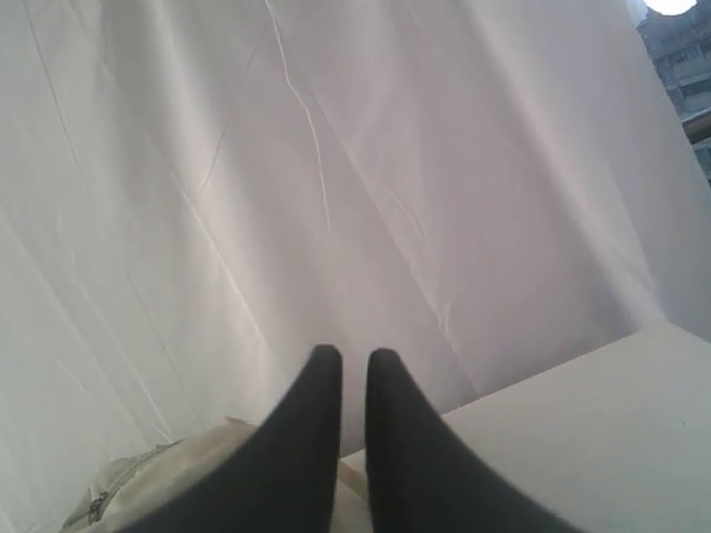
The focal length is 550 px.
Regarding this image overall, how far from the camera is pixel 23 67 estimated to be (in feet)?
3.005

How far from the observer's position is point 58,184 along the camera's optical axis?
91.6 cm

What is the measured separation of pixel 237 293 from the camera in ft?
2.944

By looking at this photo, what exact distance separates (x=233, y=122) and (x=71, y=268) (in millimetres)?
363

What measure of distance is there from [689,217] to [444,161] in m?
0.358

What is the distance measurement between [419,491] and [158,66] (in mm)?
940

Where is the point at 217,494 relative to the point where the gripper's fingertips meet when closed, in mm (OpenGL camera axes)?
(-16, 2, 55)

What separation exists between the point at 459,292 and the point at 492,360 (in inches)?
4.77

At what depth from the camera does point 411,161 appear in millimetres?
856

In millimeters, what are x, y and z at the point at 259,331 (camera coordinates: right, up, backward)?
(-156, -144, -898)

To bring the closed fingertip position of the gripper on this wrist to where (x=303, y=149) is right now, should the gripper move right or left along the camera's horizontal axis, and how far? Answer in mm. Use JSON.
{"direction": "left", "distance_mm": 81}

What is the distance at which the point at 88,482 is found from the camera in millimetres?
924

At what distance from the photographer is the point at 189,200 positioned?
0.896 meters

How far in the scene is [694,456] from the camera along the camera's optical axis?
46.5 centimetres

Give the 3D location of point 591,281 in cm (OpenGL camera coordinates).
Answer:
(36.3, -5.8, -84.4)

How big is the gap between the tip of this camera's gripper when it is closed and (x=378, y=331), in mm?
773

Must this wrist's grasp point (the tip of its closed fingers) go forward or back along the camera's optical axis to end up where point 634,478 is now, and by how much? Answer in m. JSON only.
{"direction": "forward", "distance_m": 0.356}

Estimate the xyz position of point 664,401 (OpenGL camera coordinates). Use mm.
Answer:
(317, -162, -565)

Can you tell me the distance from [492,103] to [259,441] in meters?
0.827

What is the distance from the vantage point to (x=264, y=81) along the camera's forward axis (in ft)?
2.878

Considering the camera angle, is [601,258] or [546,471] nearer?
[546,471]

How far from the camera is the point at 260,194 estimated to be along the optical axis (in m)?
0.884

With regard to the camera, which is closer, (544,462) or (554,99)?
(544,462)

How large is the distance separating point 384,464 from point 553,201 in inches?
32.06
